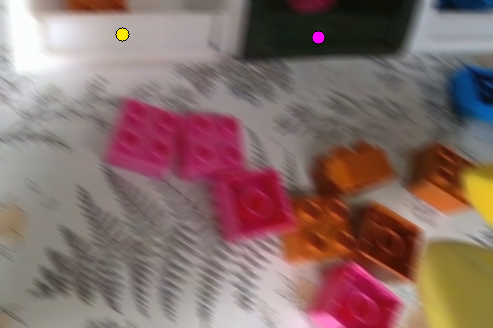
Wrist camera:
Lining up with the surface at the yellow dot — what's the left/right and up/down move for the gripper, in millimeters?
left by 33, then up by 5
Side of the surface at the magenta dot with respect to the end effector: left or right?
right
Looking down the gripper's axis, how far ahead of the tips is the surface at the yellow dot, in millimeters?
149
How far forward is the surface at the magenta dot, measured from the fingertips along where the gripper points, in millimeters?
190
